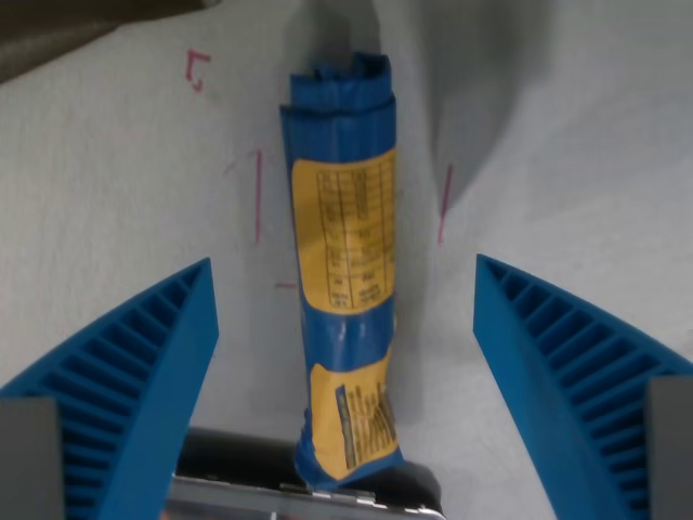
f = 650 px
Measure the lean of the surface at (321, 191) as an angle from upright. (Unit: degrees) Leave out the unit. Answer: 59
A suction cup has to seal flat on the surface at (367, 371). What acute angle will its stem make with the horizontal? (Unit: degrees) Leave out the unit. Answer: 70
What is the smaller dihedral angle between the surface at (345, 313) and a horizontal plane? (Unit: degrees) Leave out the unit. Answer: 5
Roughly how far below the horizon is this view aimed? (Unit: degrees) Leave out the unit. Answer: 66
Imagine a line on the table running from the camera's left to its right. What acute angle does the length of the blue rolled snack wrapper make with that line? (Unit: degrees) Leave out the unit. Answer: 87
